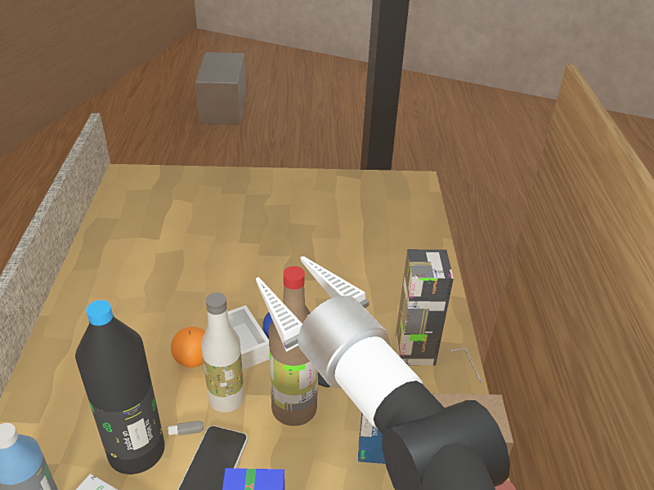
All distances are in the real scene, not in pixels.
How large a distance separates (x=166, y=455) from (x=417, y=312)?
45.9cm

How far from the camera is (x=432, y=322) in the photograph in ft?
3.65

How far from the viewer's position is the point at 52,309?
126.5 centimetres

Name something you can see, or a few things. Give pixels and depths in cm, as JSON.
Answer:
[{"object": "bottle", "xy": [221, 357], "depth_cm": 100.7}, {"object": "box", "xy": [423, 305], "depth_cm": 108.7}]

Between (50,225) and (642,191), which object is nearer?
(642,191)

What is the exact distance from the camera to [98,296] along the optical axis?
4.251 ft

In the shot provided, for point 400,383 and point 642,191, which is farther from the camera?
point 642,191

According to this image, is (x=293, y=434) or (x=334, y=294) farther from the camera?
(x=293, y=434)

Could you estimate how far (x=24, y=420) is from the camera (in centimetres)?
107.0

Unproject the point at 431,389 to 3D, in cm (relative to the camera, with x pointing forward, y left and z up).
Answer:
(114.2, -18.0, -25.1)

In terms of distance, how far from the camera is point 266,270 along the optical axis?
4.487 ft

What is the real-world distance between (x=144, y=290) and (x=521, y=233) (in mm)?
1028

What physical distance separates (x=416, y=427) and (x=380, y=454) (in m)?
0.44

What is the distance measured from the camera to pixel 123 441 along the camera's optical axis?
3.109 feet

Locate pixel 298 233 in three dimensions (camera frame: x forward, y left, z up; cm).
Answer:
(146.5, 6.2, 2.4)

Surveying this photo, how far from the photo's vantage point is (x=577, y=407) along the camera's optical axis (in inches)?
55.36

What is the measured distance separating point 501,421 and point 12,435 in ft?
2.29

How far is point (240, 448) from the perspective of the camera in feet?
3.39
